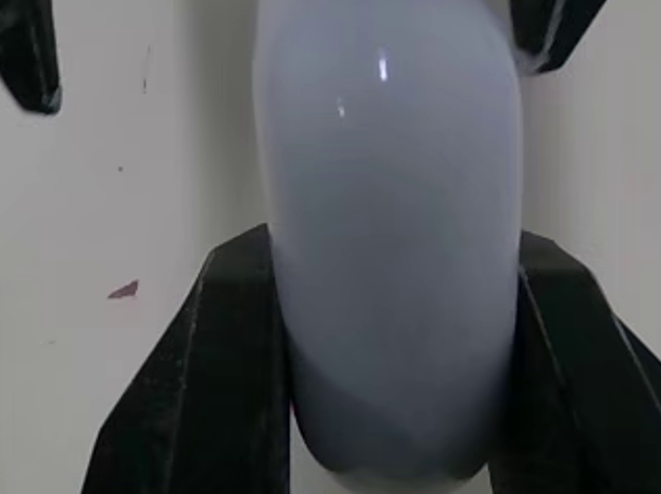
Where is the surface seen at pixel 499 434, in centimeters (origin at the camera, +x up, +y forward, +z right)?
(-1.7, 7.7, 1.5)

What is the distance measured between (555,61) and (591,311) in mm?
24

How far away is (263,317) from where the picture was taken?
72 millimetres

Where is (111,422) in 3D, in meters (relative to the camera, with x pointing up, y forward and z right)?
(-0.014, 0.065, -0.017)

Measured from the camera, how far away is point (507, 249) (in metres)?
0.07

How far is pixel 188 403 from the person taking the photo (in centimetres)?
6.5

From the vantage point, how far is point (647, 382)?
6.6cm

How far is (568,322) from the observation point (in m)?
0.07

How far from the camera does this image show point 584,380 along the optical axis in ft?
0.21

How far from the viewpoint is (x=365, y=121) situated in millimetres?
62

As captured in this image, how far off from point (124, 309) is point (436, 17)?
0.13 m

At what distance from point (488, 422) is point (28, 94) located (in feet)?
0.16

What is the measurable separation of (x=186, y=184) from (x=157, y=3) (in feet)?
0.14

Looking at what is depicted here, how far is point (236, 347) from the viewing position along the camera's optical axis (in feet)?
0.23

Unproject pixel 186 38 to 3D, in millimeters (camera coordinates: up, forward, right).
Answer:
(48, 182, -33)

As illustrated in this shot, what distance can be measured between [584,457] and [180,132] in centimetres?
13.7

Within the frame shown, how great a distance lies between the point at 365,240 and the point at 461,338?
12 mm

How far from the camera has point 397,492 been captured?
0.239 ft
